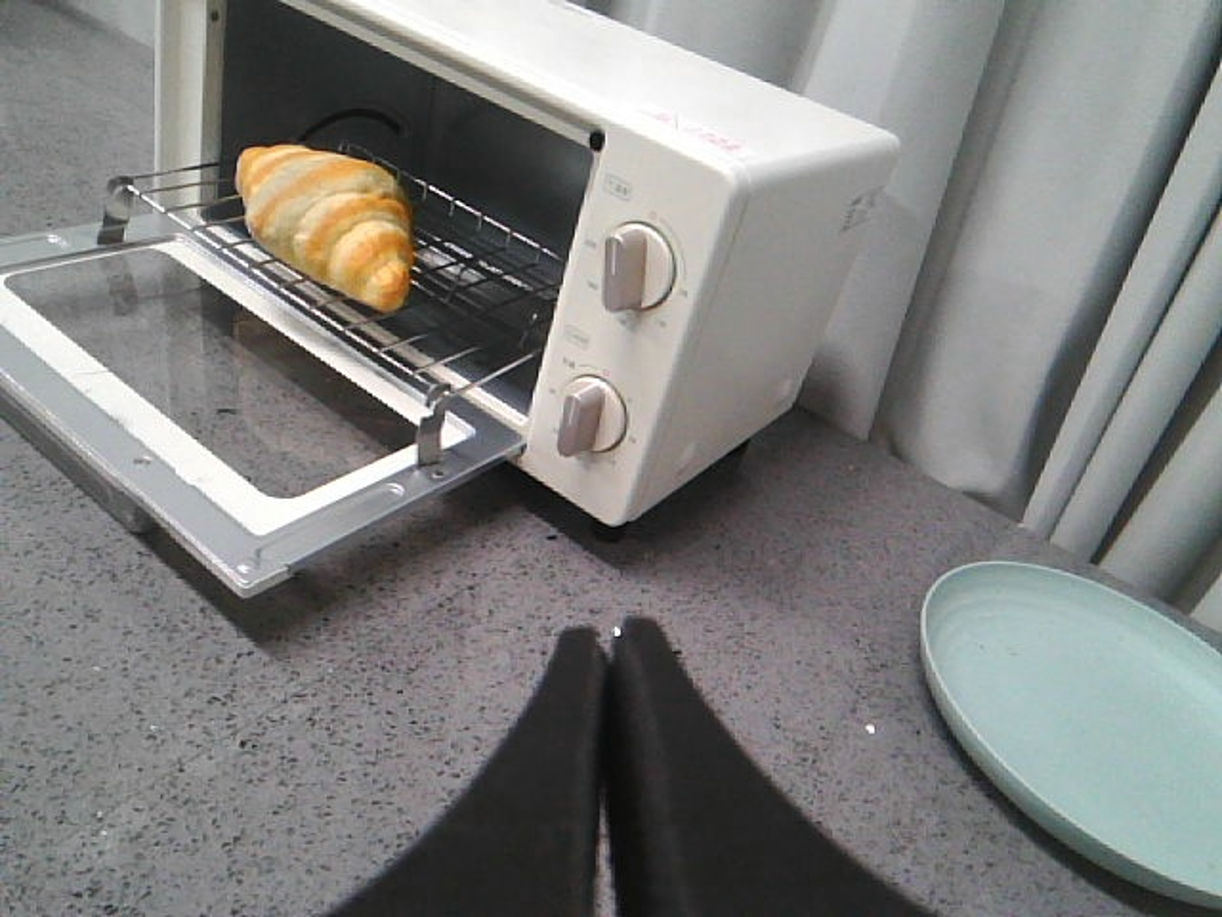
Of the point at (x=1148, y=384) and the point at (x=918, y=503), the point at (x=918, y=503) is lower.
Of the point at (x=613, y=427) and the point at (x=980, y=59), the point at (x=613, y=427) is lower.
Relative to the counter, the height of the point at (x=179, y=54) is 14 centimeters.
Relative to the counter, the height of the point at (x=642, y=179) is 19 centimeters.
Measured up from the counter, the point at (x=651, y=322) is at 13 centimeters.
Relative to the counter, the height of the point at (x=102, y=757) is 0 centimeters.
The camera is 29 centimeters above the counter.
